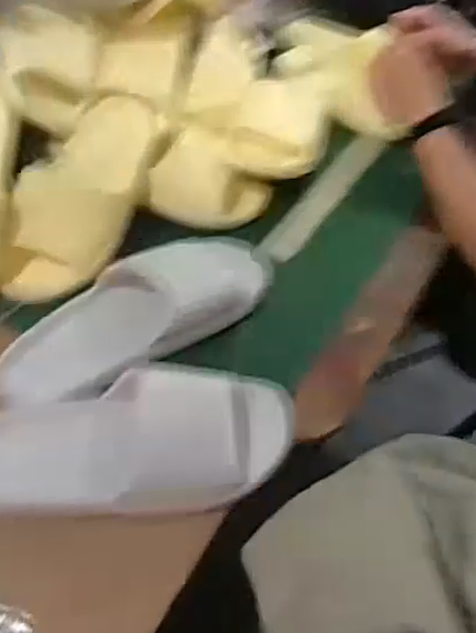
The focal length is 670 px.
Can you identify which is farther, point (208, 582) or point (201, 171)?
point (201, 171)

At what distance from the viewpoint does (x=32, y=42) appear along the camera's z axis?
724 mm

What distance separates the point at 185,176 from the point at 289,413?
314mm

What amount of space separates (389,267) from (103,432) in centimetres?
37.1

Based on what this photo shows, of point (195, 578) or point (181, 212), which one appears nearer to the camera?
point (195, 578)

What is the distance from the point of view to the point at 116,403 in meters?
0.561

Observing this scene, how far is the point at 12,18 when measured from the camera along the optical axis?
720 mm

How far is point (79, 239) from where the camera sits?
2.328 feet

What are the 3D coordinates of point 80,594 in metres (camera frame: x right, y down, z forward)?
(-0.123, 0.220, 0.538)

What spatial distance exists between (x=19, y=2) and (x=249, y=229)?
0.342 meters

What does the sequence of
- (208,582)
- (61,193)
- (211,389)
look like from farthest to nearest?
(61,193) > (211,389) > (208,582)

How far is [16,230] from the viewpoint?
0.675 meters

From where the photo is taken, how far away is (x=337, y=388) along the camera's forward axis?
63.0cm

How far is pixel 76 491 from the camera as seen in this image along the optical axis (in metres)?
0.546

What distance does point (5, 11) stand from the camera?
71.4 centimetres

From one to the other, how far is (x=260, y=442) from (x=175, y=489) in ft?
0.273

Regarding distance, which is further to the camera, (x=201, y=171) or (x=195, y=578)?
(x=201, y=171)

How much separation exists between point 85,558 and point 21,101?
1.524 ft

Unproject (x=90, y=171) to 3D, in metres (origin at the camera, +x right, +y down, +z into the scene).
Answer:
(-0.156, -0.155, 0.723)

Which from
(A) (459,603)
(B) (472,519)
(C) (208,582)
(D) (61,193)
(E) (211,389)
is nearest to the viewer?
(A) (459,603)

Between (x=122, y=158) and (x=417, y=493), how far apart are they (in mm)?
516

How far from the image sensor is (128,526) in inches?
22.23

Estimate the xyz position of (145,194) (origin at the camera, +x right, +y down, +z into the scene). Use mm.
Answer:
(-102, -135, 746)
